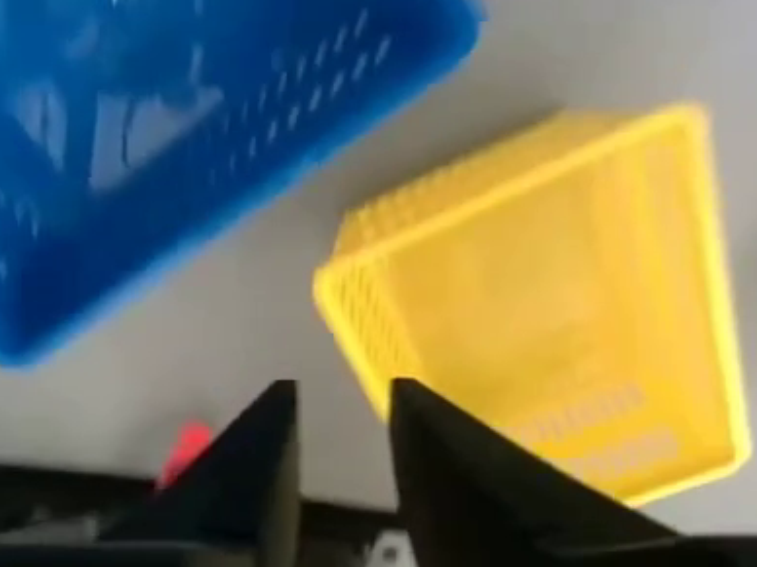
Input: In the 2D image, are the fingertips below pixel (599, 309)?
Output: Yes.
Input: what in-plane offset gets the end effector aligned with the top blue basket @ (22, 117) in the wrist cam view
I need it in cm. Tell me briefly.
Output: 10.1 cm left and 4.0 cm up, roughly.
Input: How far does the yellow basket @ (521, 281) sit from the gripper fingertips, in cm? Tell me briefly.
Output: Roughly 16.8 cm.
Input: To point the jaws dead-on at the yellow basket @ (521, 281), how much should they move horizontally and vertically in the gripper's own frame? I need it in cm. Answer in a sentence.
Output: You'd move 7.9 cm right and 2.5 cm down.
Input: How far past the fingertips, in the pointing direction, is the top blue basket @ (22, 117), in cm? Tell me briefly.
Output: Still 11.9 cm.
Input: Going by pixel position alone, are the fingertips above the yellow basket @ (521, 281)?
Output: No.
